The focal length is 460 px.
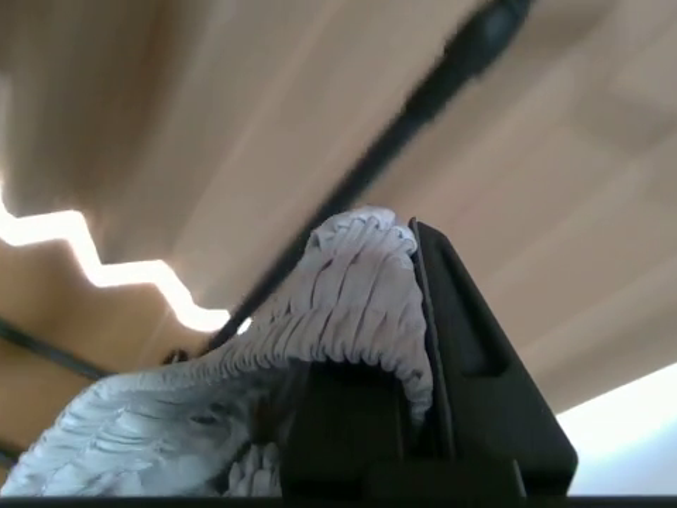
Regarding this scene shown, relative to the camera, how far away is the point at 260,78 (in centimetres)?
55.9

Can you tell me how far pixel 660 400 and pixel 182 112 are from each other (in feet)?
3.064

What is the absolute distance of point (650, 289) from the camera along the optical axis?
0.707 m

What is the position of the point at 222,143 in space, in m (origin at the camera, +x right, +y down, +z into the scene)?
(-0.157, -0.150, 0.624)

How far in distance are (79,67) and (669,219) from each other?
0.823m

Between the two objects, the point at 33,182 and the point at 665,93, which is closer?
the point at 665,93

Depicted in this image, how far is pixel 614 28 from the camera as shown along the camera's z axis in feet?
1.578

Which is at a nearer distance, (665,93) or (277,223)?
(665,93)

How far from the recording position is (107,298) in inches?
31.24

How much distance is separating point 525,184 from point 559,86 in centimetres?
13.7

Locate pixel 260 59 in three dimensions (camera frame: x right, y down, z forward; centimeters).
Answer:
(-9.2, -23.1, 54.4)

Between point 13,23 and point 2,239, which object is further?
point 2,239

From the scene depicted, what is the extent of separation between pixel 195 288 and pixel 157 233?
133 millimetres

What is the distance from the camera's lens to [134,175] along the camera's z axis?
681mm

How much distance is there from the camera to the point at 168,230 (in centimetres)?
74.2

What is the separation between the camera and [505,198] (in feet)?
2.087

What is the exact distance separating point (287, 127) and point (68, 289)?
47.1cm

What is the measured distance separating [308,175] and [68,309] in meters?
0.455

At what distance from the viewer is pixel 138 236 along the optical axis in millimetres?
759

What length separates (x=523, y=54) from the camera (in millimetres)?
509

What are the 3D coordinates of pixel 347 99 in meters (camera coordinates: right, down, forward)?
(0.012, -0.192, 0.563)
